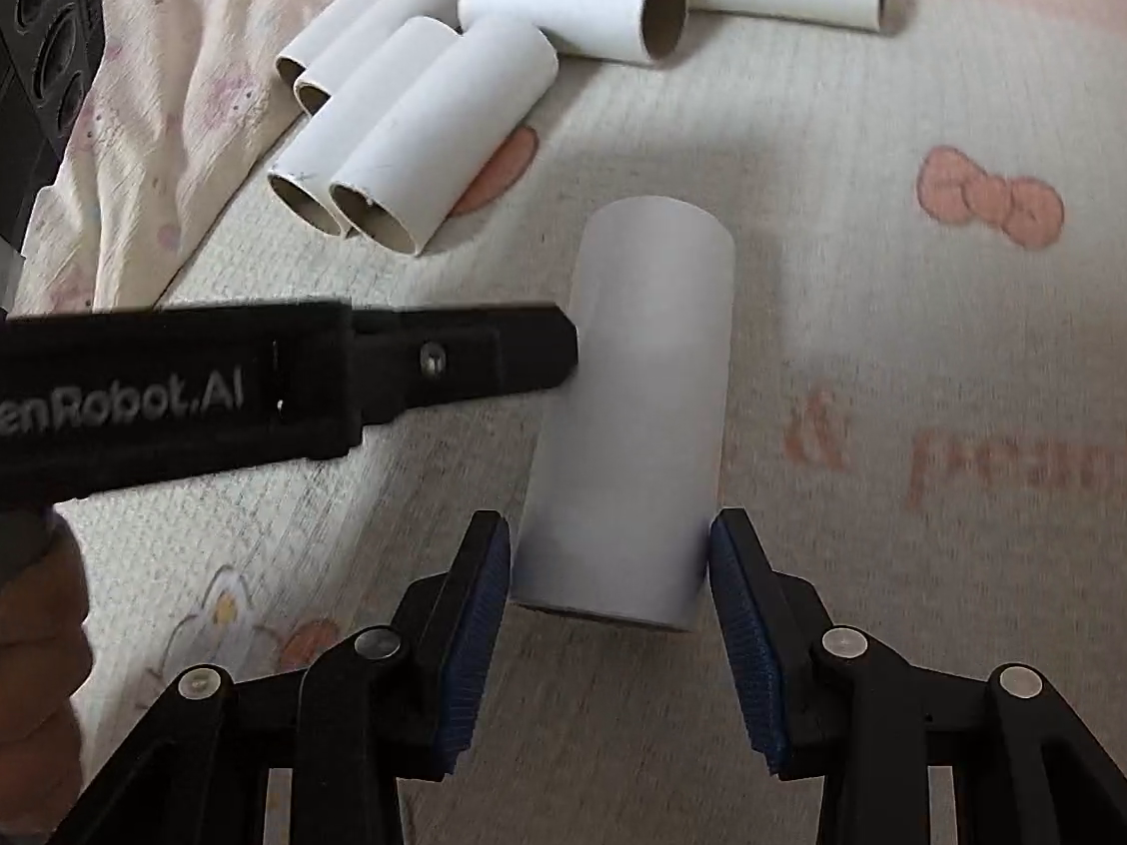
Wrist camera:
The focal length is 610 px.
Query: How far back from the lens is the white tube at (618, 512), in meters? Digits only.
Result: 0.121
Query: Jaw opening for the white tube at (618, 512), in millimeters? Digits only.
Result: 39
